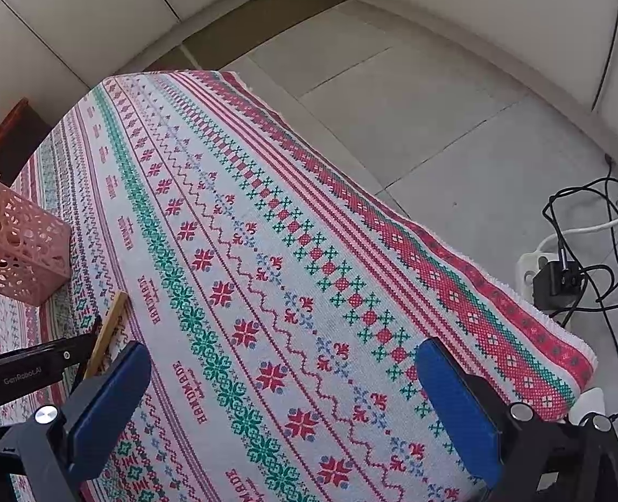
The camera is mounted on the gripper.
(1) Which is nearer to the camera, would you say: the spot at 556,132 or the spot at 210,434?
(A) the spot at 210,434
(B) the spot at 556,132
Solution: (A)
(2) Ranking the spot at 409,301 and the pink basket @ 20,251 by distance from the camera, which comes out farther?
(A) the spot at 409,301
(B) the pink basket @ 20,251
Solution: (B)
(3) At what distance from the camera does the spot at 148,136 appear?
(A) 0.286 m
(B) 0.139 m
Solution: (A)
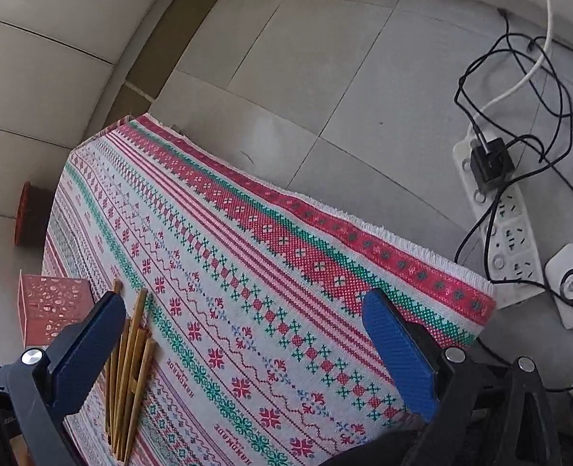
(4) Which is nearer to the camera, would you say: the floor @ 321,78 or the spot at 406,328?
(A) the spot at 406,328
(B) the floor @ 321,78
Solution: (A)
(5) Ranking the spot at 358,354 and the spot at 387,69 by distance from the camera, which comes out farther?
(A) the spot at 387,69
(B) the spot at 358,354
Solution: (A)
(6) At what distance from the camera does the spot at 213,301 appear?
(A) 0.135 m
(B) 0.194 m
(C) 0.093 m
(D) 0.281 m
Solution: (B)
